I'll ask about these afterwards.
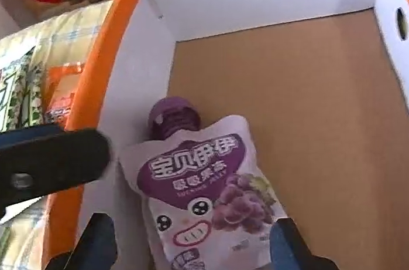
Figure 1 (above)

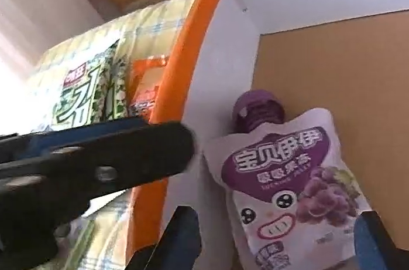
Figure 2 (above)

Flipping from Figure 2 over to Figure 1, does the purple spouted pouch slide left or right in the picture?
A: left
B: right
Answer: A
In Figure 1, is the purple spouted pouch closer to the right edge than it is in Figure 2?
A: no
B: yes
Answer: A
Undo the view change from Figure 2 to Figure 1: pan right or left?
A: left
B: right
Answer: A
